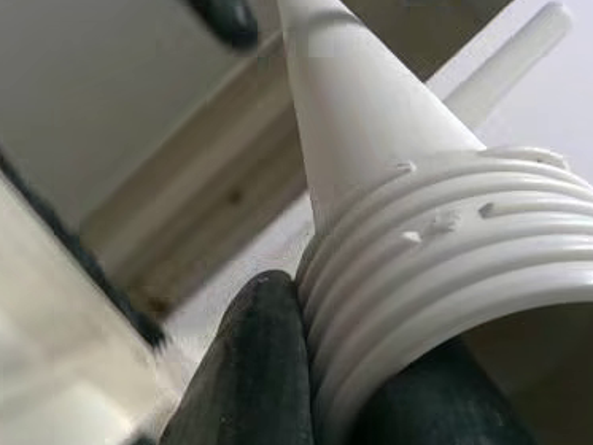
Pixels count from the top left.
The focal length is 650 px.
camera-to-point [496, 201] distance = 7.1 centimetres
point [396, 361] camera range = 6.2 centimetres
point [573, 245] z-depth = 6.4 centimetres
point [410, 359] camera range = 6.2 centimetres
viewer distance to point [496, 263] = 6.2 centimetres
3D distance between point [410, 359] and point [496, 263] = 1.2 centimetres
